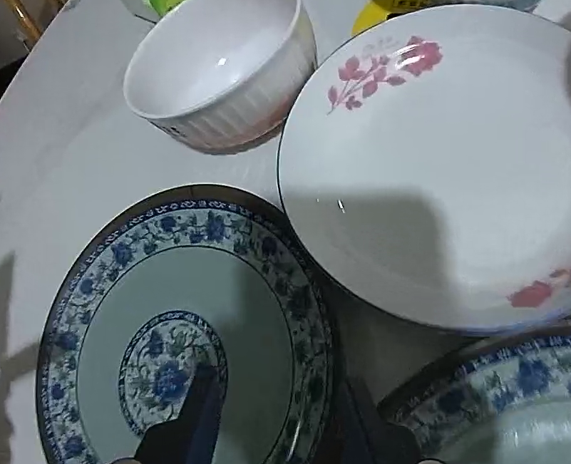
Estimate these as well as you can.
Query: Give me the direct distance from point 175,68 to point 430,308. Give it in cm. Format: JSON
Result: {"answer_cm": 21.3}
Query: What's the z-distance of point 373,236 from the camera? Give it in cm. Format: JSON
Result: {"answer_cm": 20.1}
Query: the camera and point 175,68 less than 60 cm apart? Format: JSON
Result: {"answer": true}
Query: In this picture, how far from the camera is point 50,260? Give it in cm. Format: JSON
Result: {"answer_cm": 30.7}
